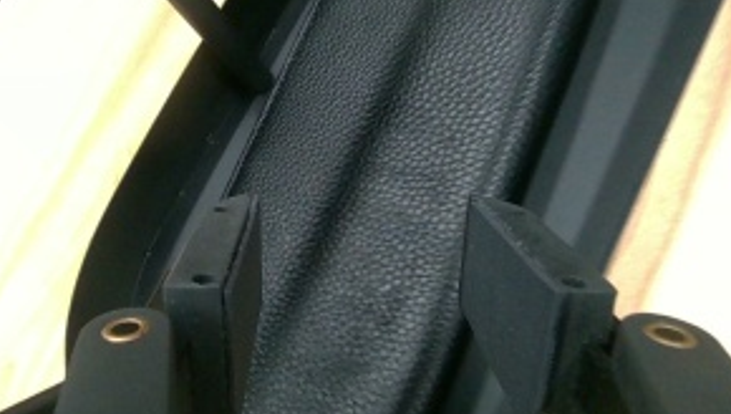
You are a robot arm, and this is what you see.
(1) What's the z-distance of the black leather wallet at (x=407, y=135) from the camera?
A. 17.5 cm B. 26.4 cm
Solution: A
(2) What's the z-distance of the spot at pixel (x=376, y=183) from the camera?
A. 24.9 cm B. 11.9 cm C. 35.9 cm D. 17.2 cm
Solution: D
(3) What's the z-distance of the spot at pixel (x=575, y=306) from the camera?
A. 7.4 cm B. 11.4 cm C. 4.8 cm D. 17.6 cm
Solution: A
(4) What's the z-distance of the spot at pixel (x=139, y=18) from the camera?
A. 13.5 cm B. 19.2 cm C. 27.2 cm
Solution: C
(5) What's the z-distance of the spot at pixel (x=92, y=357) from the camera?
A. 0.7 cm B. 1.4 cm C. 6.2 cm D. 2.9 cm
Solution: C
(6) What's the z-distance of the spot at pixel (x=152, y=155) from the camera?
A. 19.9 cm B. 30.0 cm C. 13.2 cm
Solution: A
